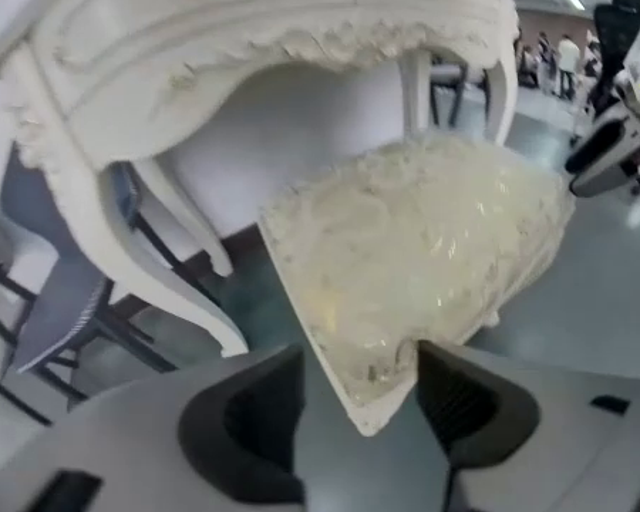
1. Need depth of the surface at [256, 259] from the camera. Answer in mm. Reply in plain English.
Seen from the camera, the surface at [256, 259] lies at a depth of 773 mm.
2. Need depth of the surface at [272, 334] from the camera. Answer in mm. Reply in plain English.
Seen from the camera, the surface at [272, 334] lies at a depth of 575 mm.
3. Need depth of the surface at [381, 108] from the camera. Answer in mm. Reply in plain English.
Seen from the camera, the surface at [381, 108] lies at a depth of 698 mm.
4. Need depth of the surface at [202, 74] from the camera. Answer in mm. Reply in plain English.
Seen from the camera, the surface at [202, 74] lies at a depth of 177 mm.
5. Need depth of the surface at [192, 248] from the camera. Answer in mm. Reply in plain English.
Seen from the camera, the surface at [192, 248] lies at a depth of 699 mm.
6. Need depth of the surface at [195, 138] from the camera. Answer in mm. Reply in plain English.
Seen from the camera, the surface at [195, 138] lies at a depth of 544 mm.
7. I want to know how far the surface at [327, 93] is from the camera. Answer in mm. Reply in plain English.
The range from the camera to the surface at [327, 93] is 605 mm.
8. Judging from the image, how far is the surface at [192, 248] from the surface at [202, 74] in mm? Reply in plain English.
Between the surface at [192, 248] and the surface at [202, 74], the distance is 625 mm.
